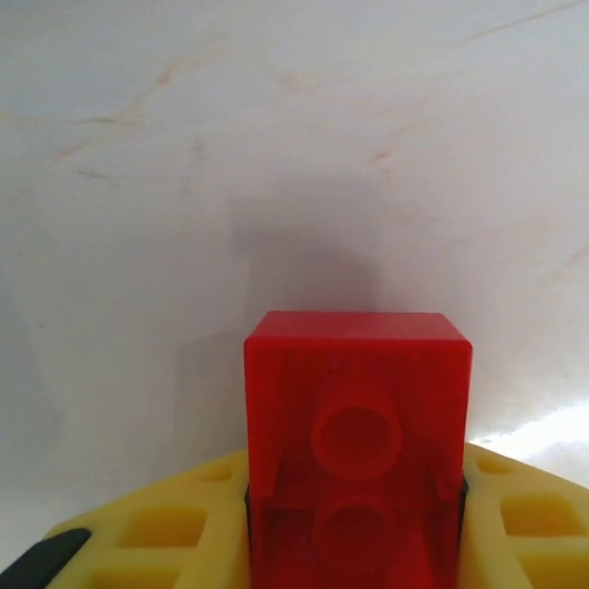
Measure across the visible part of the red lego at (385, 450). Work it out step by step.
Actual size ~ 3.1 cm
Edges: (249, 450), (463, 450)
Size in pixels = 463 - 249 = 214 px
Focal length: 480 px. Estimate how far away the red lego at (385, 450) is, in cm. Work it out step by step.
Depth = focal length * actual size / size in pixels = 480 * 3.1 / 214 = 7.0 cm
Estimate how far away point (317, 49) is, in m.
0.089
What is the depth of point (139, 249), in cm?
9.1
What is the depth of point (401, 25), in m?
0.090
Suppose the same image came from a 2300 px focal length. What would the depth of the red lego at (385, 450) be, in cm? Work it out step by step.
Depth = focal length * actual size / size in pixels = 2300 * 3.1 / 214 = 33.3 cm
